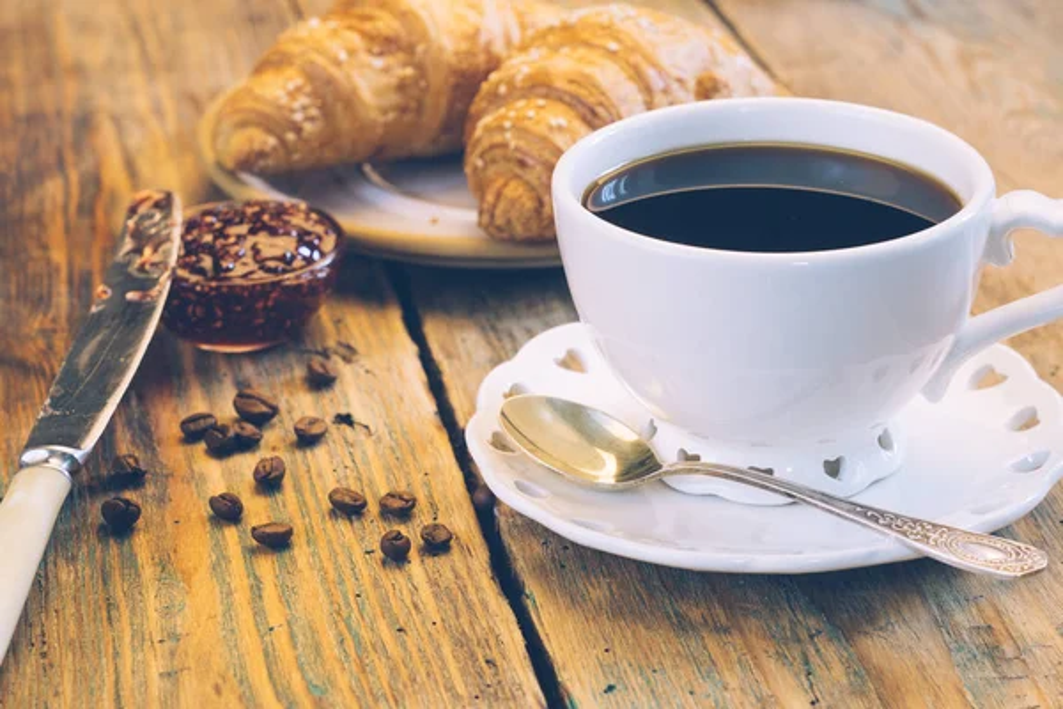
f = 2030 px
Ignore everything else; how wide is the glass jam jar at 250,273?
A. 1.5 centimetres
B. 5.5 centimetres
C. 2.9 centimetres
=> B. 5.5 centimetres
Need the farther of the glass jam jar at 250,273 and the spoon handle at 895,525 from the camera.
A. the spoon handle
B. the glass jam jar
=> B. the glass jam jar
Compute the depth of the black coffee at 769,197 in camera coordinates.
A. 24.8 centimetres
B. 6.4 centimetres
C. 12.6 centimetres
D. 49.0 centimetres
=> D. 49.0 centimetres
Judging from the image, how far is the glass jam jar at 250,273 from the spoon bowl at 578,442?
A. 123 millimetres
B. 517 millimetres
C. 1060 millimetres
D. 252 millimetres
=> A. 123 millimetres
